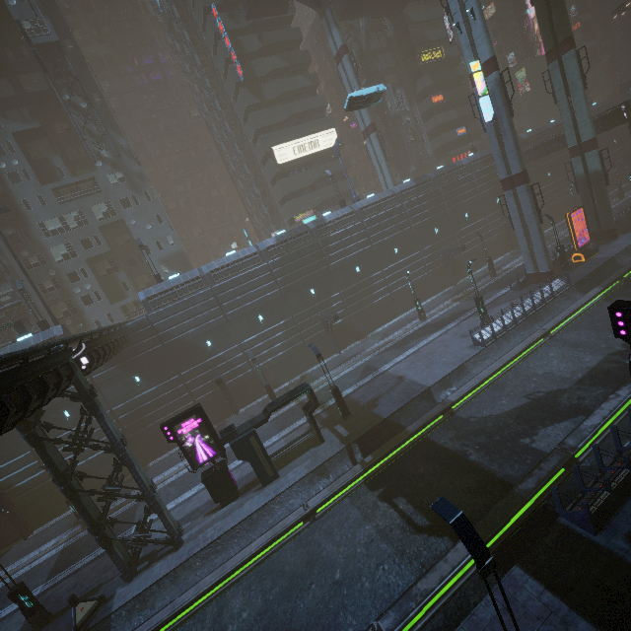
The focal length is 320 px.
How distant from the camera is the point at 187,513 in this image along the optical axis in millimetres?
19188

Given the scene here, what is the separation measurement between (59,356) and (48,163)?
124ft

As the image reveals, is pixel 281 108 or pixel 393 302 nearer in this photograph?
pixel 393 302

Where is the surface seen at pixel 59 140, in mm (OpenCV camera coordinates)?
(-32438, -22188, 40000)

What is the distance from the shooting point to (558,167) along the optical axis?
47.6m

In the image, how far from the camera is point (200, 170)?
64.0 metres

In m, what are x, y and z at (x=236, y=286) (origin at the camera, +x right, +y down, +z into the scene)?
(-7.70, -2.82, 30.61)

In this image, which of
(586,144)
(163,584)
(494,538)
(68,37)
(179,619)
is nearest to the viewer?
(494,538)

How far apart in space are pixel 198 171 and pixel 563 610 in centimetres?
7332

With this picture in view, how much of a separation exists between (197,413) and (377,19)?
60.7 metres

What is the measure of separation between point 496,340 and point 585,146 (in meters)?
23.4

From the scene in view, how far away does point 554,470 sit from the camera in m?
12.5

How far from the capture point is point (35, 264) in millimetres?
36062

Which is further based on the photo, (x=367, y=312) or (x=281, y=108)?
(x=281, y=108)

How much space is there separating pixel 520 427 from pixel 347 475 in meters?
9.29

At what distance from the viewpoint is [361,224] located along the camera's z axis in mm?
35219

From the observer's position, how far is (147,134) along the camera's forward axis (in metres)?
61.3

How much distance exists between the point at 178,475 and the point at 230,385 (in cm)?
874

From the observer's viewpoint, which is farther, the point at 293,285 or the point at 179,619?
the point at 293,285

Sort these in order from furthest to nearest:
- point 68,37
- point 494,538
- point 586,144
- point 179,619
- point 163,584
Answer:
point 68,37
point 586,144
point 163,584
point 179,619
point 494,538

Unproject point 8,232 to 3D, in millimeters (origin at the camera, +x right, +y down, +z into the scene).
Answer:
(-34040, -9234, 34969)

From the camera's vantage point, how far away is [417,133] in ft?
167

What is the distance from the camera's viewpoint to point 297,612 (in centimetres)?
1230
